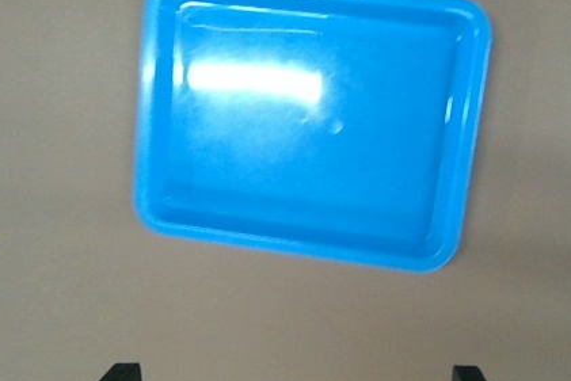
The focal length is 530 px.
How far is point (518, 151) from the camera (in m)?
0.523
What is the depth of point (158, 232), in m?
0.549
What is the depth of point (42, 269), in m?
0.593
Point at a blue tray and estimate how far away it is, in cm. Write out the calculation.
Position in the image: (308, 109)
Edges: (140, 96), (475, 138)
Apparent size = √((475 − 140)² + (138 − 96)²) = 338 px
Real size ≈ 33.2 cm
Distance = focal length × real size ÷ apparent size = 530 × 33.2 ÷ 338 = 52.1 cm
